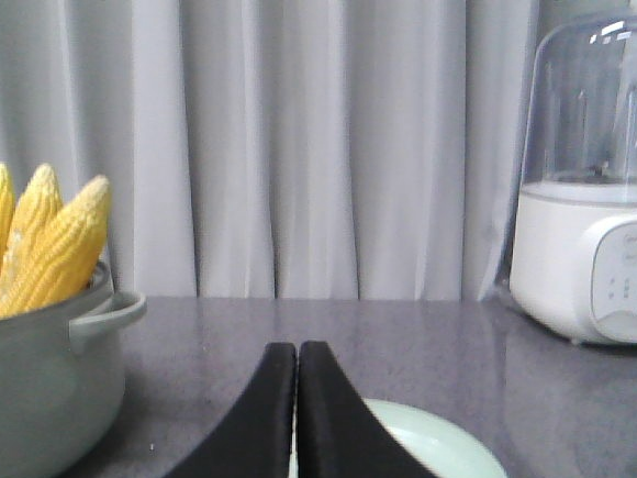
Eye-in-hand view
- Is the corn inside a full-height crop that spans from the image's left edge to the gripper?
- Yes.
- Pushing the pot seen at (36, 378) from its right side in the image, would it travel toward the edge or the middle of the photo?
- The edge.
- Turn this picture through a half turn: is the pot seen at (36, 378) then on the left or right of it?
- Right.
